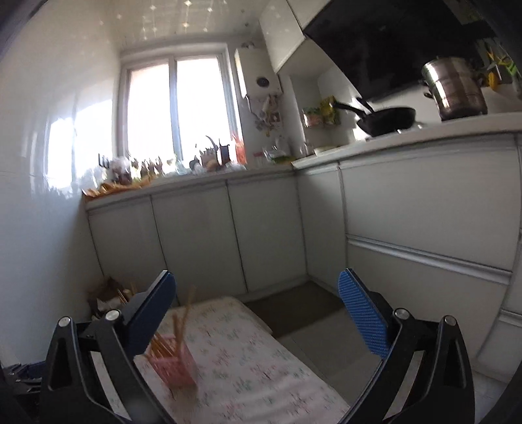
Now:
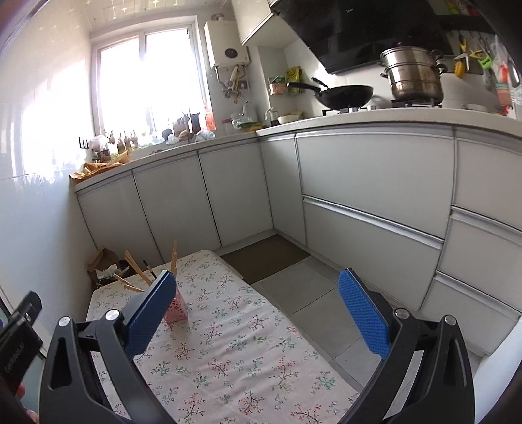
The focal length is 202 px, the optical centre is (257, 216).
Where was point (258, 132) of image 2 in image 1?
[294, 164]
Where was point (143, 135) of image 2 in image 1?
[169, 163]
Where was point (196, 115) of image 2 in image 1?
[226, 147]
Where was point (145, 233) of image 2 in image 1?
[160, 268]
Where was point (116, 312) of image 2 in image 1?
on the gripper
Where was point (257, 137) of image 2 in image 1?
[293, 170]
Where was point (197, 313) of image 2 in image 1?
[211, 382]
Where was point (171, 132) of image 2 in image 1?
[199, 162]
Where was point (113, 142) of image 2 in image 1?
[136, 166]
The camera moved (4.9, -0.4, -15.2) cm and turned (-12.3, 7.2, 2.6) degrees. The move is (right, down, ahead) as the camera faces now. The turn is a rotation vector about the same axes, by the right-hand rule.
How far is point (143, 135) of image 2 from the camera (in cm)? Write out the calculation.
In image 1: (169, 163)
Lens distortion: too large to triangulate
Depth ≈ 142.4 cm
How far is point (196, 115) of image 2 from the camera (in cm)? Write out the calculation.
In image 1: (226, 147)
Lens distortion: too large to triangulate
Depth ≈ 151.5 cm
